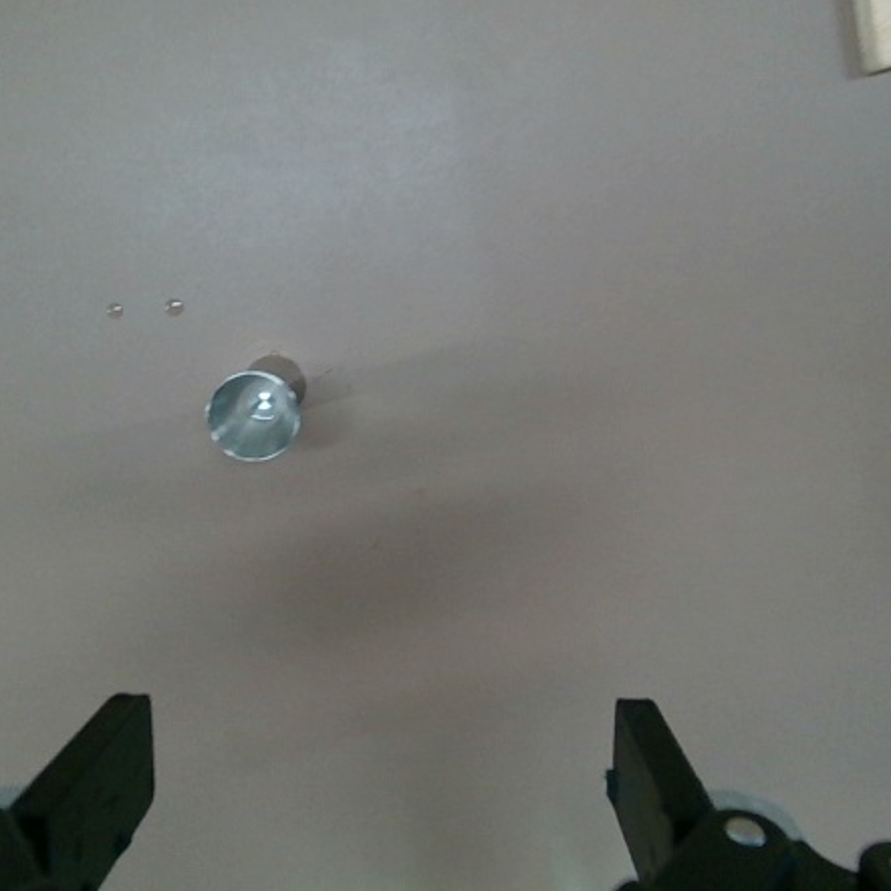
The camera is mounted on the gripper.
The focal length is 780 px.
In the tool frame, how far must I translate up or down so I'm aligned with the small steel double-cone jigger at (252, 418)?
Up: 0.039m

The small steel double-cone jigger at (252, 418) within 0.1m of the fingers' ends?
No

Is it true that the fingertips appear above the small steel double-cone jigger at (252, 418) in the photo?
No

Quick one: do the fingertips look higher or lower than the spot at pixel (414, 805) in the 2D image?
Higher

